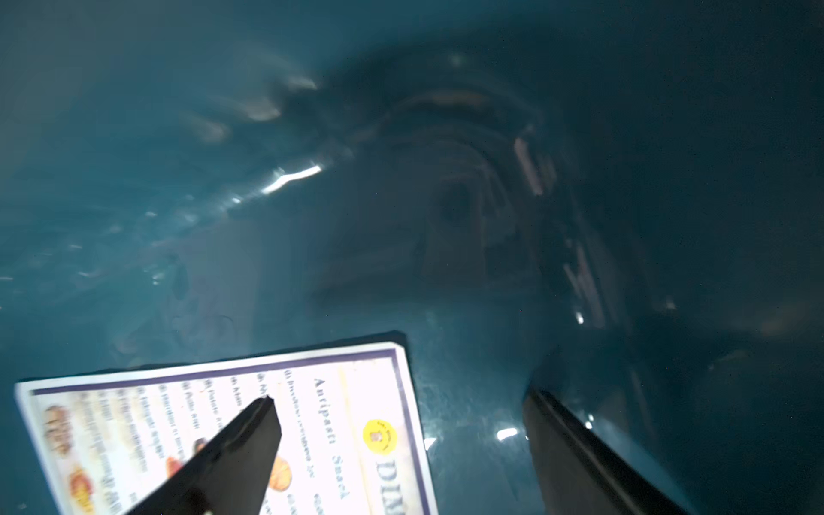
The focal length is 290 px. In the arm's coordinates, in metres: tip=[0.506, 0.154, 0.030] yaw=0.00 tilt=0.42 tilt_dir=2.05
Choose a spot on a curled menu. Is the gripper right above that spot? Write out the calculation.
Curled menu: at (118, 428)
Going straight down, the gripper lands at: (407, 399)
Error right in the image ≈ -0.136 m
Error up in the image ≈ -0.032 m
Image right, in the arm's axes = (cos(yaw), sin(yaw)) = (cos(0.00), sin(0.00)) = (1.000, 0.000)
Image up, in the arm's axes = (-sin(yaw), cos(yaw)) = (0.000, 1.000)
Move = error right × image right + error up × image up = -0.136 × (1.000, 0.000) + (-0.032) × (0.000, 1.000) = (-0.136, -0.032) m
Target = tip + move = (0.506, 0.154) + (-0.136, -0.032) = (0.370, 0.122) m
Distance to move = √((-0.136)² + (-0.032)²) = 0.140 m
Lined up (within 0.02 m)? 0.140 ≥ 0.02, so no
